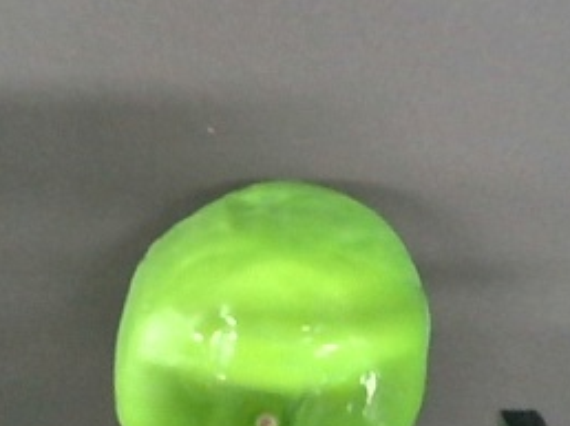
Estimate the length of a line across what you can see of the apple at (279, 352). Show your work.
Real span ≈ 6.7 cm
Edges: (115, 352), (427, 352)
Span in pixels = 427 − 115 = 312 px
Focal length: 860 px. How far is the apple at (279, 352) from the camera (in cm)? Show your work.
Depth = focal length × real span ÷ span in pixels = 860 × 6.7 ÷ 312 = 18.5 cm
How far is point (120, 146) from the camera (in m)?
0.23
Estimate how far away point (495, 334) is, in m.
0.24
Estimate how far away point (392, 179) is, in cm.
23.3
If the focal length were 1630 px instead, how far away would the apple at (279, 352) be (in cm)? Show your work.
Depth = focal length × real span ÷ span in pixels = 1630 × 6.7 ÷ 312 = 35.0 cm
